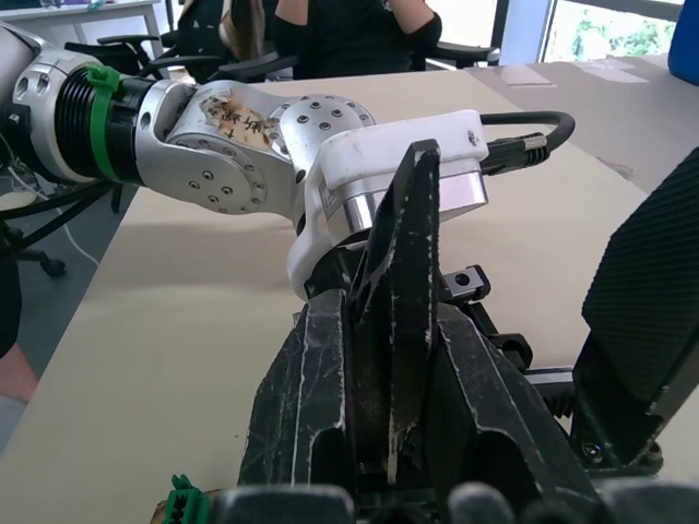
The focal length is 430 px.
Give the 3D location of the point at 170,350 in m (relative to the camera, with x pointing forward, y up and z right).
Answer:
(0.202, -0.045, -0.087)

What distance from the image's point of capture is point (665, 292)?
7.1 centimetres

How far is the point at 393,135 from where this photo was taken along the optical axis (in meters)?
0.122

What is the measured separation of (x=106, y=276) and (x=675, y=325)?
0.869ft

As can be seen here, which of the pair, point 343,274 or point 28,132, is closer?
point 343,274

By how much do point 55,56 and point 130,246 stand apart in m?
0.112

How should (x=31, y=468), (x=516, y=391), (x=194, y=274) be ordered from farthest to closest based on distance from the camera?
(x=194, y=274)
(x=31, y=468)
(x=516, y=391)

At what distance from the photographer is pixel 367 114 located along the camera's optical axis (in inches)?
7.91

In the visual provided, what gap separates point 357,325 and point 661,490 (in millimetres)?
46

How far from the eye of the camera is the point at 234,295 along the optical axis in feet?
0.768

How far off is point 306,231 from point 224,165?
7.2 cm

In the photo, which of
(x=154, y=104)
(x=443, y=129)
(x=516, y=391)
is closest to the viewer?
(x=516, y=391)

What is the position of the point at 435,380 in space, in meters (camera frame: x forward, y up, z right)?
(0.069, -0.020, 0.013)

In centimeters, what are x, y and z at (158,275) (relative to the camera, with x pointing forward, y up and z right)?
(24.7, -1.1, -11.4)

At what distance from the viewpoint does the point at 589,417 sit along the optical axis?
97 millimetres

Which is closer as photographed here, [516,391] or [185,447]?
[516,391]

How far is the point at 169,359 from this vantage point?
198mm

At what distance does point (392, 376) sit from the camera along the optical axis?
0.070 metres

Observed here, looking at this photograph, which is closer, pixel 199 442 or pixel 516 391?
pixel 516 391

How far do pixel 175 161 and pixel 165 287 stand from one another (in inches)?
3.07

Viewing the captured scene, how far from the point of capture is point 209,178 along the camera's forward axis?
0.205 m

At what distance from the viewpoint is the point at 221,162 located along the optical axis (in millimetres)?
196

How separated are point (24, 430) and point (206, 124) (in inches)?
5.81
